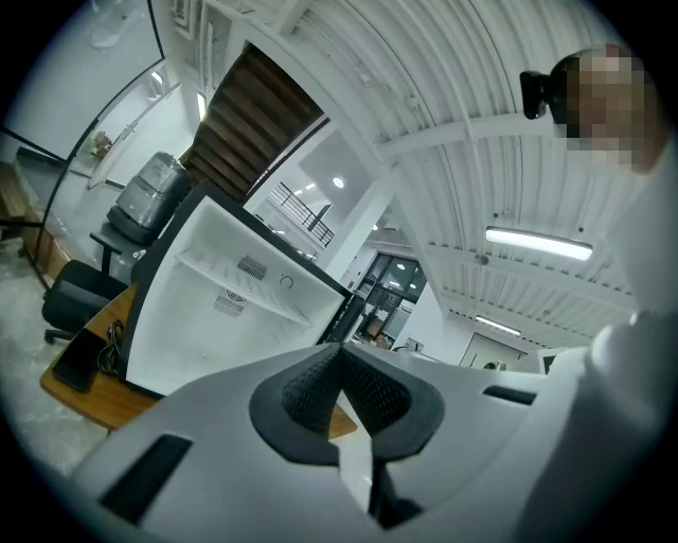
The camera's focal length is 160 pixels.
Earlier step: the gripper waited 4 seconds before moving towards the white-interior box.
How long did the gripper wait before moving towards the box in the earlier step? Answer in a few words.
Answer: 4 seconds
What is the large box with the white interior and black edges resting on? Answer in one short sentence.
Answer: The box is resting on a wooden tabletop.
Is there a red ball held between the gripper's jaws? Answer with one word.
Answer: No
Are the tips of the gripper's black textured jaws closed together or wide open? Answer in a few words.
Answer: Closed together
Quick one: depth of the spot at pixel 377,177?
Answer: around 67.9 inches
